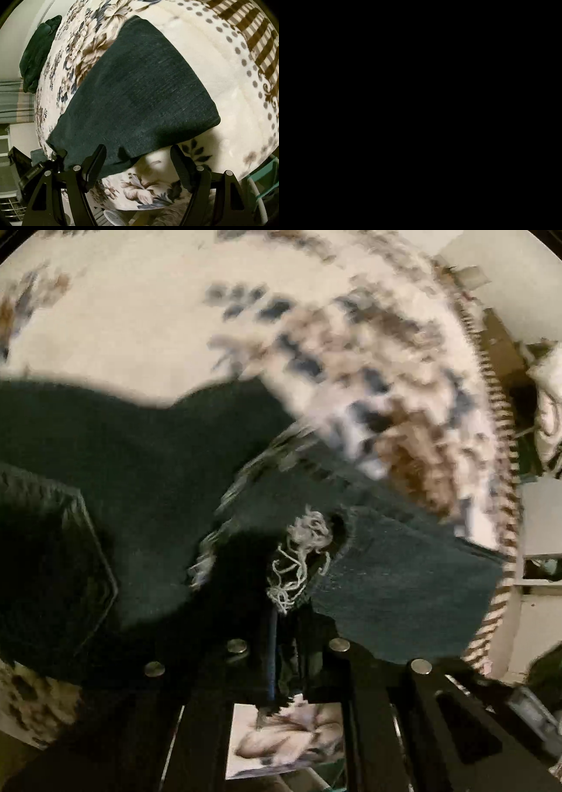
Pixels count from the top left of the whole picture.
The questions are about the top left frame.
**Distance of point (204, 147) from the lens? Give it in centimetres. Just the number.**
12.9

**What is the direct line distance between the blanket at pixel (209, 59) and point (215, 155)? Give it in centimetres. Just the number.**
13.3

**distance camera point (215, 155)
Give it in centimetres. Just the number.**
11.9

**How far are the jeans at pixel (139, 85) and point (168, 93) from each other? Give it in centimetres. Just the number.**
4.0

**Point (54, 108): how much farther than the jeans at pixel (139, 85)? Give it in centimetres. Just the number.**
19.4

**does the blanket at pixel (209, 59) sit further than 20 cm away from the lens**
No.

